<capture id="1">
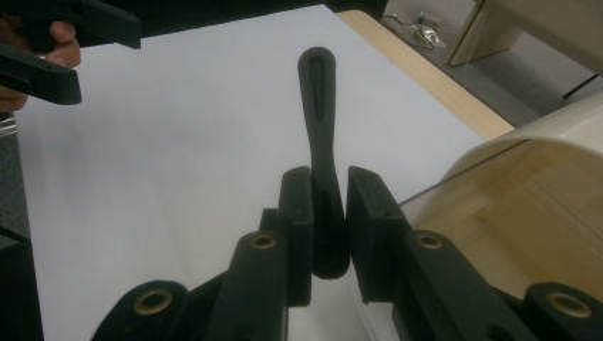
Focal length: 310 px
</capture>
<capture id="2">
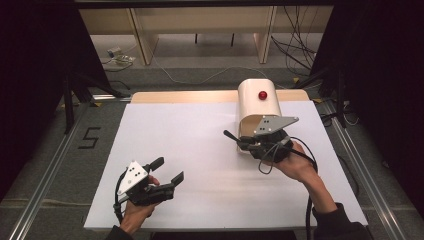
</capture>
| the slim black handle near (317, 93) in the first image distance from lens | 3.5 inches |
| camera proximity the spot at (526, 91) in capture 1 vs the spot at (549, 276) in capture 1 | the spot at (549, 276) in capture 1 |
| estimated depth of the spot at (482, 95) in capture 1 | 63.4 inches |
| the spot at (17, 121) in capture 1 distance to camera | 13.5 inches |
